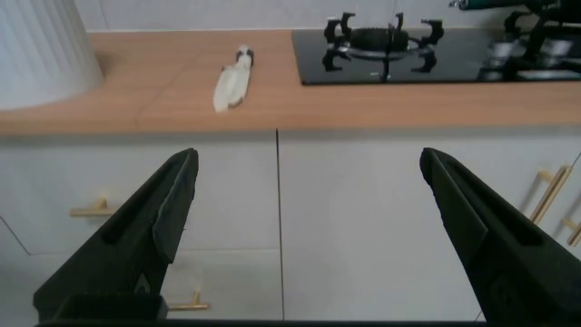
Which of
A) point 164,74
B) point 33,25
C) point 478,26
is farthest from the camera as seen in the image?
point 478,26

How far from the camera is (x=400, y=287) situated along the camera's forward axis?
581mm

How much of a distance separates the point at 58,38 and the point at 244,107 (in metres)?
0.243

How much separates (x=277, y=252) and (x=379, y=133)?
253mm

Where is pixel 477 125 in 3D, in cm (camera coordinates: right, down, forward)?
(21.7, -4.5, 34.2)

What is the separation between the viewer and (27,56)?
33.2 cm

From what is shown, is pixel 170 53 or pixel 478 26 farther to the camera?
pixel 478 26

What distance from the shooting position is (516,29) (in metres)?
0.681

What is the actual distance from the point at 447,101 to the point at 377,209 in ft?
0.560

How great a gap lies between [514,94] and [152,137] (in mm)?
453

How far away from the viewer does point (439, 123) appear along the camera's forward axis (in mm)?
336

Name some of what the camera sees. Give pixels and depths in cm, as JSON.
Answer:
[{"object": "knife", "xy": [231, 82], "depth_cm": 39.3}]

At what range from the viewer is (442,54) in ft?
1.760

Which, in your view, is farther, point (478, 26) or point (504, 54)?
point (478, 26)

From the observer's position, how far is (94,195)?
0.389 meters

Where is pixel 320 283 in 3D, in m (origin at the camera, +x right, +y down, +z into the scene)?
(0.056, 0.218, 0.544)

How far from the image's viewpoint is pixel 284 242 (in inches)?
18.21

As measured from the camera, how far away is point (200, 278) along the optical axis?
51.7 centimetres
